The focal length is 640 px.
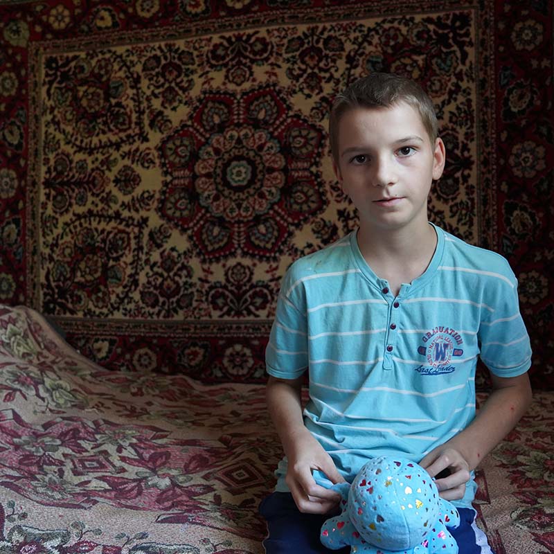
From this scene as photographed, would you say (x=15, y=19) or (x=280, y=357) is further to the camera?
(x=15, y=19)

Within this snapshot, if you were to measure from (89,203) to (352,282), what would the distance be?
72.3 inches

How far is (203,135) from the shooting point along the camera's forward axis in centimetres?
258

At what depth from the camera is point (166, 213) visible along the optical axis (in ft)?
8.59

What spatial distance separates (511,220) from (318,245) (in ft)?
2.30

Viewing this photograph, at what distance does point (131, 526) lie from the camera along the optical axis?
115 cm

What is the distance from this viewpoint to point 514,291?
1.15 metres

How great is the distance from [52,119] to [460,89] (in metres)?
1.70

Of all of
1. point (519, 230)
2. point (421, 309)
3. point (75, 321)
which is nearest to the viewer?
point (421, 309)

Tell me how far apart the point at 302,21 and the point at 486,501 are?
188cm

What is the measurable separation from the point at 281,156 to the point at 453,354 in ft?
4.96

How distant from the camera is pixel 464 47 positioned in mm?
2311

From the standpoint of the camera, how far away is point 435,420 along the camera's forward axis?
1119mm

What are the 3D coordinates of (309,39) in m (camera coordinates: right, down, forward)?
(0.12, -0.91, 2.46)

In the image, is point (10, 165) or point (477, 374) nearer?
point (477, 374)

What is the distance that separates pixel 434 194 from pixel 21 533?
5.75 feet

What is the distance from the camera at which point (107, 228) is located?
2693mm

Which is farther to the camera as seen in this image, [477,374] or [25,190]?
[25,190]

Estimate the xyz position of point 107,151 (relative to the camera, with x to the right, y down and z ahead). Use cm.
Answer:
(-71, -53, 269)

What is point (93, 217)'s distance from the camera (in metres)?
2.71

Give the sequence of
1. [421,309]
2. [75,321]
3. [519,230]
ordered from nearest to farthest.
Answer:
[421,309]
[519,230]
[75,321]

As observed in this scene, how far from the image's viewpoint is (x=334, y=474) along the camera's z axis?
1.01 metres

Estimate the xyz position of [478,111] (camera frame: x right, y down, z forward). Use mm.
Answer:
(720, -594, 2297)
